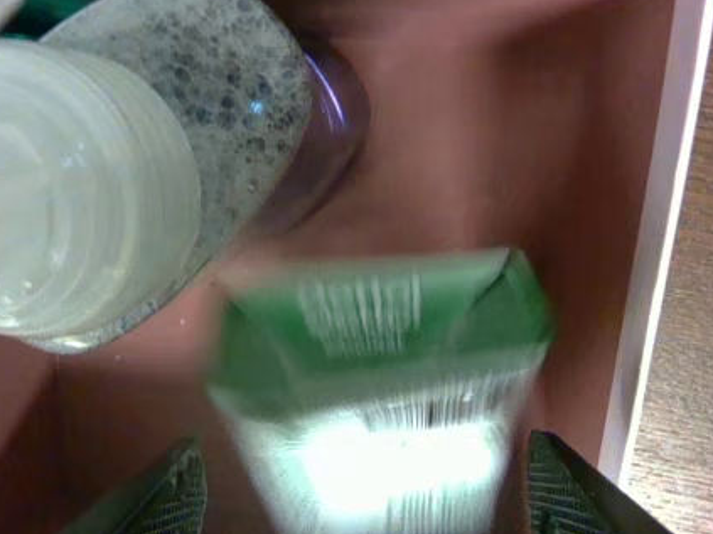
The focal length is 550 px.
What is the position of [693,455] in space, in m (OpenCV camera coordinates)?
(0.124, 0.069, 0.201)

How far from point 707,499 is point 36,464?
0.855ft

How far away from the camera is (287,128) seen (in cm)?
9.5

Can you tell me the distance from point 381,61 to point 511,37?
1.66 inches

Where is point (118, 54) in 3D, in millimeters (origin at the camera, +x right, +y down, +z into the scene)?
(-37, -33, 85)

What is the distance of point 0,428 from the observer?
0.644ft

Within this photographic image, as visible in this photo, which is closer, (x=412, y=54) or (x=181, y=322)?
(x=412, y=54)

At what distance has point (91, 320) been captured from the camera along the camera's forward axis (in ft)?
0.264

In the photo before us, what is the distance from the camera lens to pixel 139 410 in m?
0.226

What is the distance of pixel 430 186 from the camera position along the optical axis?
19.2cm

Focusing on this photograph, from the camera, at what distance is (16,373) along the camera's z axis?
0.202m

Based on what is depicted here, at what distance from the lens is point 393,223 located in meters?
0.197

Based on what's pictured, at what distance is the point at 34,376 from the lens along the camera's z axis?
0.214m

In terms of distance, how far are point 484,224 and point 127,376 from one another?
0.507ft

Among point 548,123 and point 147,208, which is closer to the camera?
point 147,208

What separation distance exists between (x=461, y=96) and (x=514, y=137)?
0.074 feet

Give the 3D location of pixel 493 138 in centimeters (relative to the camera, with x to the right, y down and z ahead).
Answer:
(4.6, -4.3, 18.5)

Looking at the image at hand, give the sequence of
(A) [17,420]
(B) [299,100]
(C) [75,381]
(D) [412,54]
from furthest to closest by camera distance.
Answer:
(C) [75,381] > (A) [17,420] > (D) [412,54] > (B) [299,100]

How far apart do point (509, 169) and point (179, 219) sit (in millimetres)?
133

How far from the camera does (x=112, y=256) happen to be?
0.247 feet

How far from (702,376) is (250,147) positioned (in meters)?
0.183

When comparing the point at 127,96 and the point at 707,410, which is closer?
the point at 127,96

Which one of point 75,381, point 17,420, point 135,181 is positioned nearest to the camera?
point 135,181
